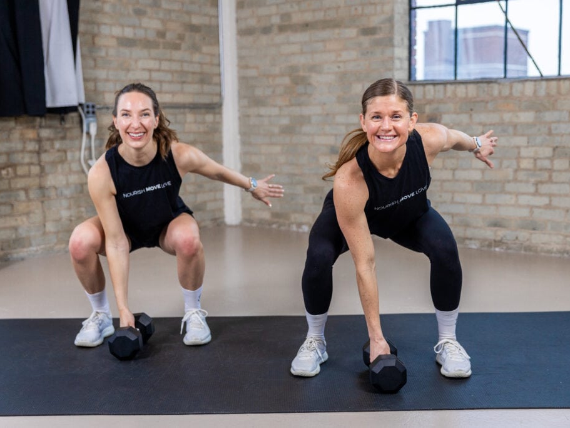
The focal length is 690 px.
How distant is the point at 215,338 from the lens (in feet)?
10.5

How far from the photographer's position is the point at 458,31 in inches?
204

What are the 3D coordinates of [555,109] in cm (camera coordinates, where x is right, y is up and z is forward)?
(187, 72, 476)

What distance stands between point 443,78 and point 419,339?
2795 mm

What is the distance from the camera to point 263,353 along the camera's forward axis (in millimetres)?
2971

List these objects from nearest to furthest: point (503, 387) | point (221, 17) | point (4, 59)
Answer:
point (503, 387) < point (4, 59) < point (221, 17)

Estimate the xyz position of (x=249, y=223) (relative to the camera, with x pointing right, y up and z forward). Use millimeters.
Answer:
(-336, -88, 6514)

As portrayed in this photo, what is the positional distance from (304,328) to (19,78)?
2.85 meters

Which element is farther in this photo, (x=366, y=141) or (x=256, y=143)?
(x=256, y=143)

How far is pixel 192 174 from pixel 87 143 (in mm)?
1080

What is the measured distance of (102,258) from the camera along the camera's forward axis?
523cm

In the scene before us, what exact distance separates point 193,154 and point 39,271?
2110 millimetres

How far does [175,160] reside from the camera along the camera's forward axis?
10.2 feet

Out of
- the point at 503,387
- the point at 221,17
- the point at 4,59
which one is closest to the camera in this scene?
the point at 503,387

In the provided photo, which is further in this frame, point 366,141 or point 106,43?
point 106,43

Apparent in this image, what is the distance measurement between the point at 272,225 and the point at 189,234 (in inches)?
128

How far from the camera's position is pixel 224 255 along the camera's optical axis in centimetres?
512

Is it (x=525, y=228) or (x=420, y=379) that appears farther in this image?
(x=525, y=228)

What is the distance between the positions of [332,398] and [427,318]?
1.09 meters

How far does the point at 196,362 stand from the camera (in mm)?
2879

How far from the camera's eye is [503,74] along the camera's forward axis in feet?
16.5

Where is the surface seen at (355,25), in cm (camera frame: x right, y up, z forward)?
(57, 151, 555)

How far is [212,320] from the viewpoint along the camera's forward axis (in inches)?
137
